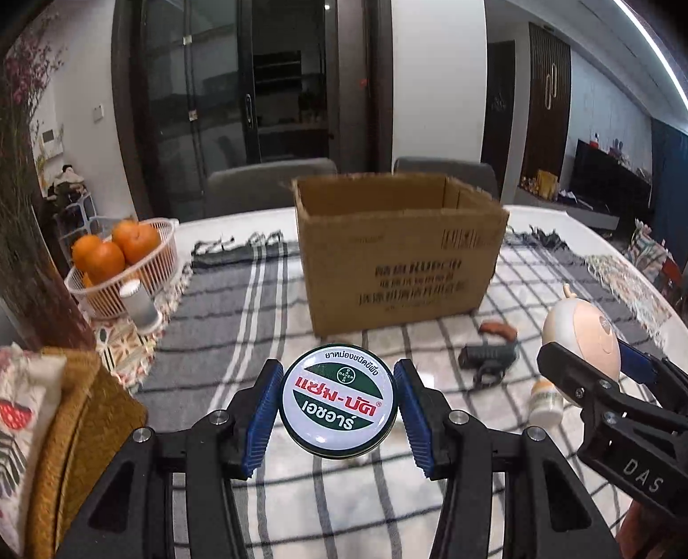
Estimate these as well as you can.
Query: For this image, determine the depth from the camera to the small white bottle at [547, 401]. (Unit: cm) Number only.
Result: 19.2
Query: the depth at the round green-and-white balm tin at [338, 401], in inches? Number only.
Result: 3.7
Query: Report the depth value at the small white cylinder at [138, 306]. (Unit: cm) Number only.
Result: 30.1
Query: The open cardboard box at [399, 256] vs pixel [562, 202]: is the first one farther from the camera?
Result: no
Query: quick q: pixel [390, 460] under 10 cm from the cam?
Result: no
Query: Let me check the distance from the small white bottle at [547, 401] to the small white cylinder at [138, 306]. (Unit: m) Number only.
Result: 0.503
